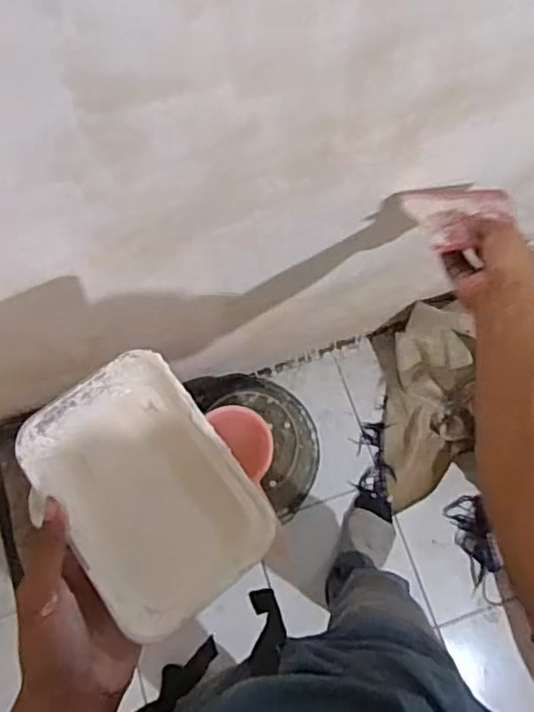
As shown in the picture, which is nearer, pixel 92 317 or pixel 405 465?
pixel 92 317

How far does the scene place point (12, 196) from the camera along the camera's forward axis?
0.47 m

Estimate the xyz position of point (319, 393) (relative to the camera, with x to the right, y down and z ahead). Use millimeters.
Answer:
(116, 75, 1405)

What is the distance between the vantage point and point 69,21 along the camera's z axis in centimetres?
32.9

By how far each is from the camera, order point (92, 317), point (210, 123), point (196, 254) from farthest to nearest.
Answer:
point (92, 317)
point (196, 254)
point (210, 123)

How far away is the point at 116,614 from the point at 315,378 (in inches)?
39.98

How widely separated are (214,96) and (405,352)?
92.1cm

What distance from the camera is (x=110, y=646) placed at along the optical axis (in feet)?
1.39

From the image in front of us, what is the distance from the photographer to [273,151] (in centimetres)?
53.1

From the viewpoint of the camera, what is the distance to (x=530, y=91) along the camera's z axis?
561 millimetres

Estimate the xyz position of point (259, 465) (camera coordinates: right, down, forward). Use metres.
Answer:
(-0.011, 0.172, 1.050)

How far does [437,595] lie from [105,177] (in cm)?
111.5

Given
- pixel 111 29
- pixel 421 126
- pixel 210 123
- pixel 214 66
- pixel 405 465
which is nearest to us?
pixel 111 29

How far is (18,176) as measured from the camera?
1.486 ft

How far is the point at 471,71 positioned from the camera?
1.643ft

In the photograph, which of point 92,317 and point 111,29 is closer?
point 111,29

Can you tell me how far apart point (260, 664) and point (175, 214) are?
1.287 ft

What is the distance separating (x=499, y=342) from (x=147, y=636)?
1.123 feet

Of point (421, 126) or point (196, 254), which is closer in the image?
point (421, 126)

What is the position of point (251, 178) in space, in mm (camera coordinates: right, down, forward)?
(-14, -167, 567)

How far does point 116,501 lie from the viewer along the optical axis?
0.46m

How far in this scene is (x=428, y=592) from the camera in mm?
1305

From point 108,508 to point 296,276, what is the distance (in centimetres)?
49.6
